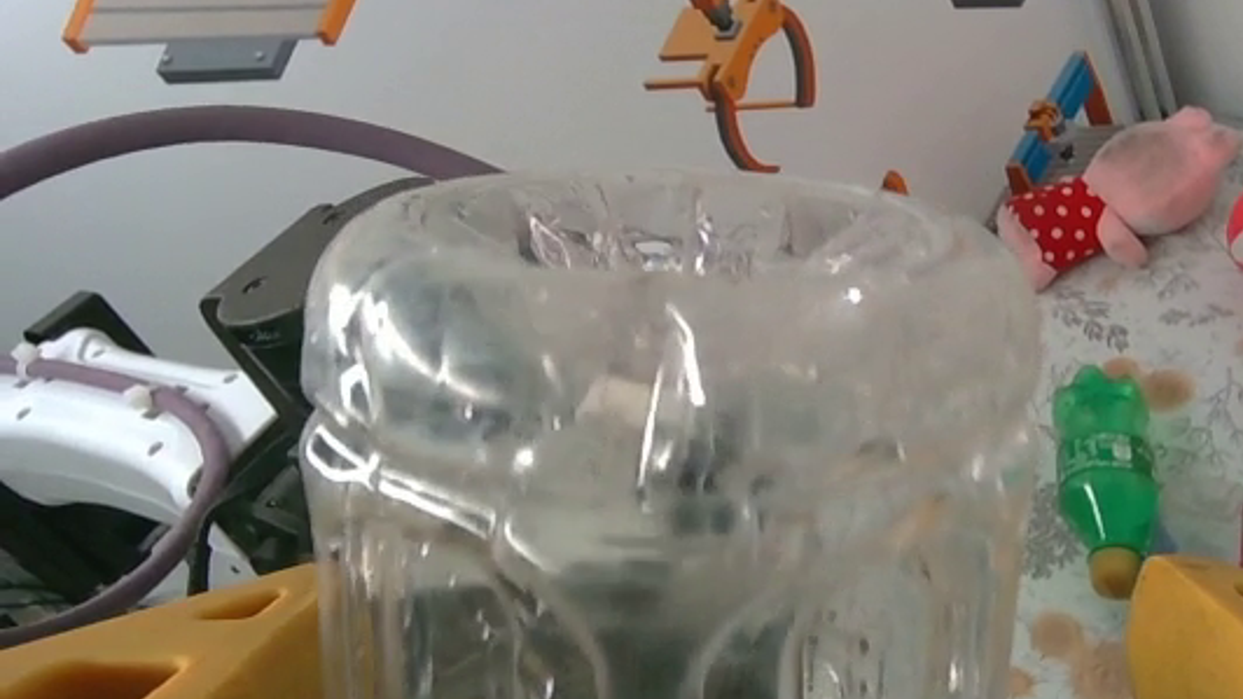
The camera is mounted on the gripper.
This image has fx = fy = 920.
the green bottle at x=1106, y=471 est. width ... 0.06 metres
